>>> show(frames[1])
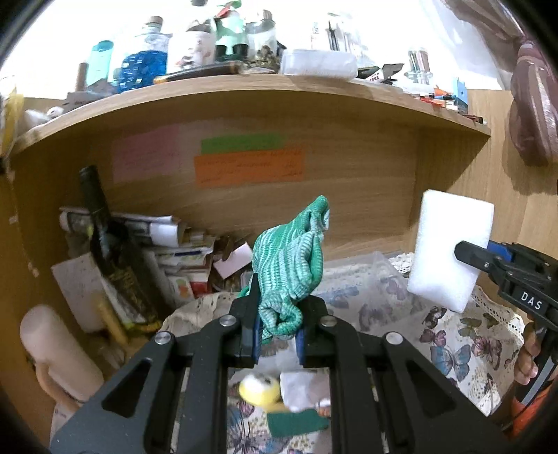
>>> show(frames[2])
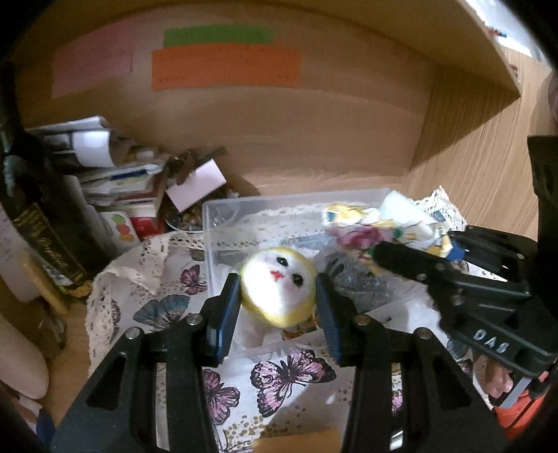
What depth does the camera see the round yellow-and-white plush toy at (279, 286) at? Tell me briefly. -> Approximately 104mm.
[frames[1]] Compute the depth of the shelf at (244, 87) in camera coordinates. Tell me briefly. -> It's roughly 191mm from the lens.
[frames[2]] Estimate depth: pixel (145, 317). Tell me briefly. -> 184mm from the camera.
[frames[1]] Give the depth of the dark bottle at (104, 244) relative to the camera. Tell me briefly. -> Estimated at 225mm.
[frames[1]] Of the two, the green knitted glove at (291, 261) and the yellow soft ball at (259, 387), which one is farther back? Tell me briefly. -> The yellow soft ball is the more distant one.
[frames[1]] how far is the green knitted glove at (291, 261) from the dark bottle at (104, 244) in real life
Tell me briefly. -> ~269mm
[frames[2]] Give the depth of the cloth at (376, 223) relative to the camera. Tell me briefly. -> 135mm.
